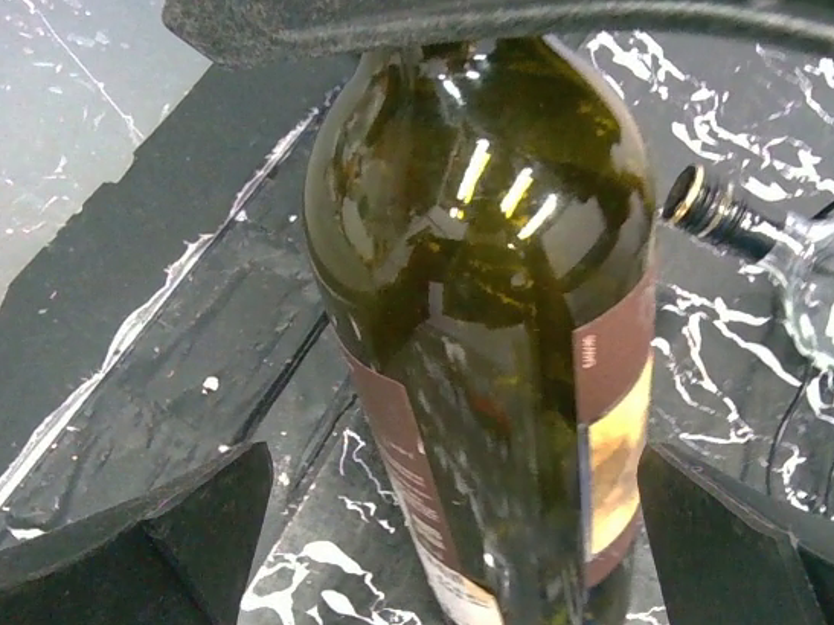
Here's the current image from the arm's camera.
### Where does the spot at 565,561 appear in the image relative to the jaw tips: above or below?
The spot at 565,561 appears below the jaw tips in the image.

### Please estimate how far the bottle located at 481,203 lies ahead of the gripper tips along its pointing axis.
The bottle located at 481,203: 0.9 centimeters.

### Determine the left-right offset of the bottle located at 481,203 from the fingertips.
0.5 centimeters to the right.

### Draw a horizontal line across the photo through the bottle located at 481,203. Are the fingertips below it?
Yes.

